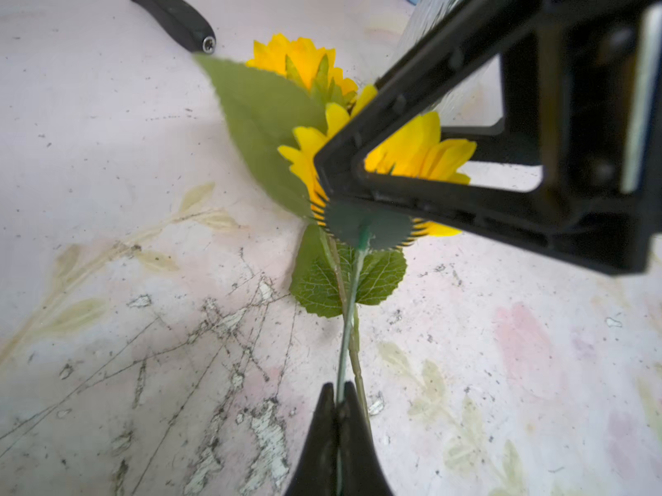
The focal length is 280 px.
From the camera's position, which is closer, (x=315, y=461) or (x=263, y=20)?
(x=315, y=461)

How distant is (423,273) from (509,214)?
0.481 feet

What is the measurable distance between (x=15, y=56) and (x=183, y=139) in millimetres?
122

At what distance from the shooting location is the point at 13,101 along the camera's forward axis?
0.182 meters

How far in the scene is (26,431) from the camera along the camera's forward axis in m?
0.130

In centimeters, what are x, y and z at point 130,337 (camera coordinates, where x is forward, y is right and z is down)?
(15.1, -10.6, 4.4)

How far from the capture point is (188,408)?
14.6 cm

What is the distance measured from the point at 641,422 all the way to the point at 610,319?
2.86 inches

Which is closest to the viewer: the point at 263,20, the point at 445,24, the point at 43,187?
the point at 445,24

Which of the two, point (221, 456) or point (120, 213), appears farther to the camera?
point (120, 213)

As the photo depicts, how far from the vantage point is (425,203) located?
0.266ft

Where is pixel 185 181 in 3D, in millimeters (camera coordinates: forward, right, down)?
(190, -98, -42)

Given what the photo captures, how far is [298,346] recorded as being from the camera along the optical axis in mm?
170

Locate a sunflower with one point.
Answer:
(419, 150)

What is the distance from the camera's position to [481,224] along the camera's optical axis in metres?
0.073

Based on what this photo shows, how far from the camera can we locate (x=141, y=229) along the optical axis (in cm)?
17.3

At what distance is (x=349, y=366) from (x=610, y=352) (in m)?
0.226

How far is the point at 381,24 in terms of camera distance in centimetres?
31.9
